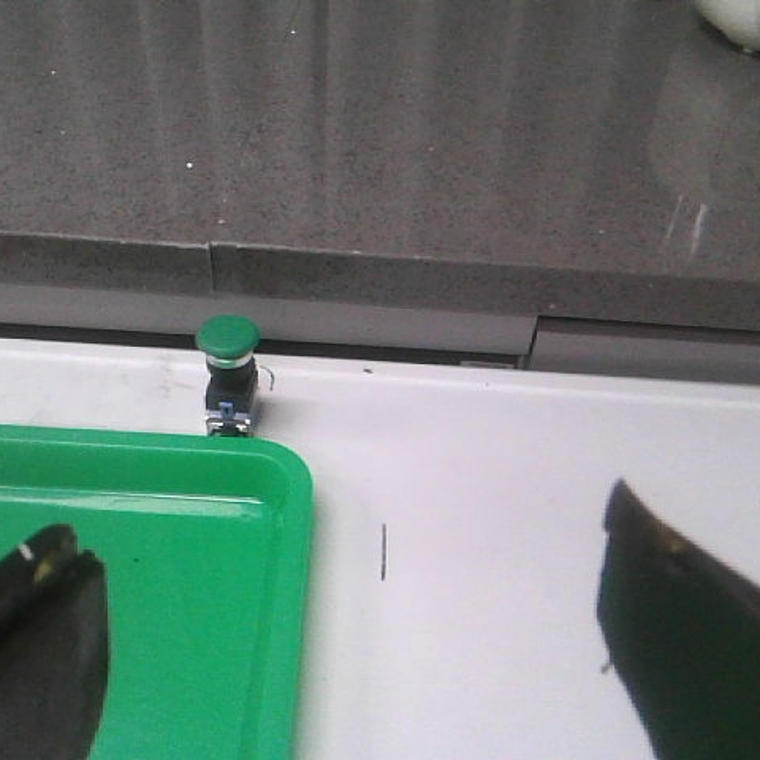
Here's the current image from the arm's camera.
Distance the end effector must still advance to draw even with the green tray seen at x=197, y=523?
29.2cm

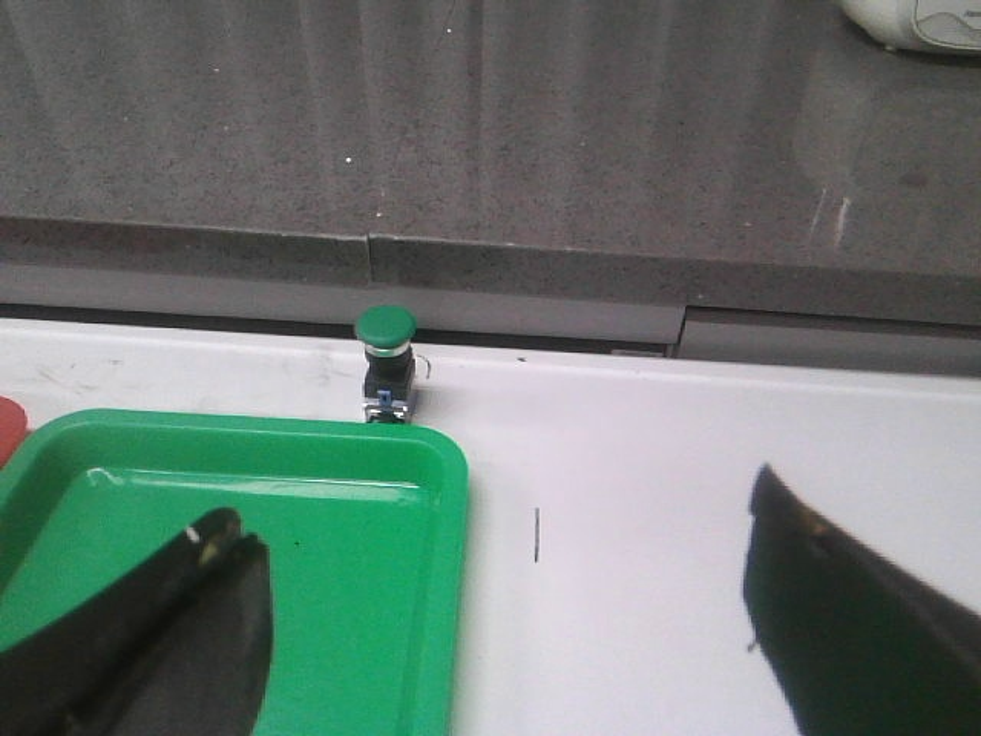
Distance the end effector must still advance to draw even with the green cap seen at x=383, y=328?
34.3cm

